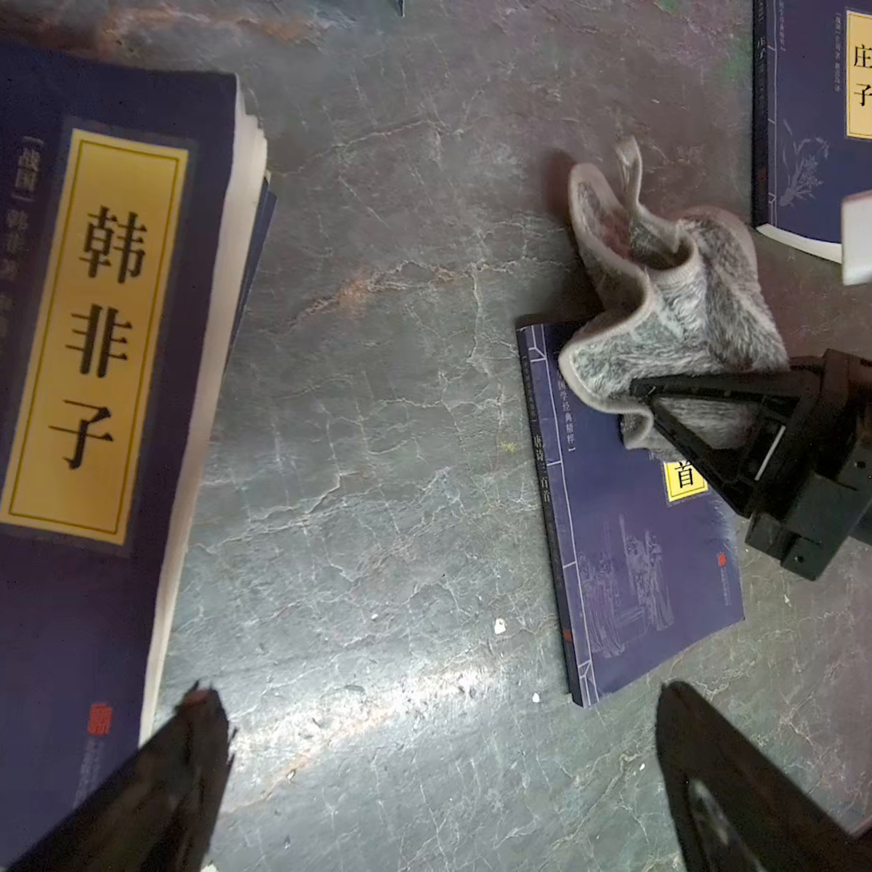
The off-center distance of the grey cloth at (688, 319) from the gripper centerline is 113 millimeters to the right.
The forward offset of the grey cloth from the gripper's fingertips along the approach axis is 160 millimeters.
